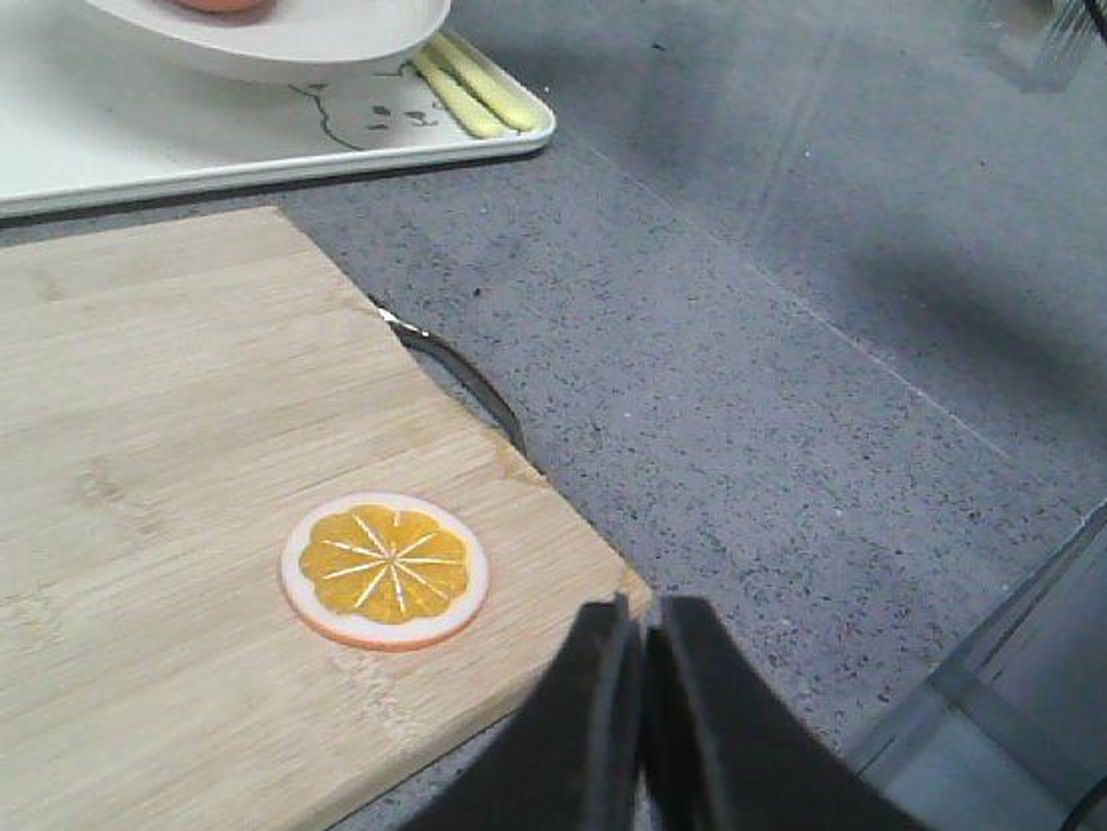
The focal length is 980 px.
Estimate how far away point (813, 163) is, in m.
0.644
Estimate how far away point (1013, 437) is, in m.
0.462
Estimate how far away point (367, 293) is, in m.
0.408
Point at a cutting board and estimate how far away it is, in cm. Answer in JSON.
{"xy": [203, 385], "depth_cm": 32.4}
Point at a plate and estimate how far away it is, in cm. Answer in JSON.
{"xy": [287, 41], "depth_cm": 45.1}
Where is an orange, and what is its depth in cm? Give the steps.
Location: (385, 571)
Edges: (283, 571), (487, 571)
Size in the image = 487 − 283 = 204 px
Physical size ≈ 5.7 cm
Distance from the camera = focal length × physical size ÷ size in the image = 980 × 5.7 ÷ 204 = 27.4 cm
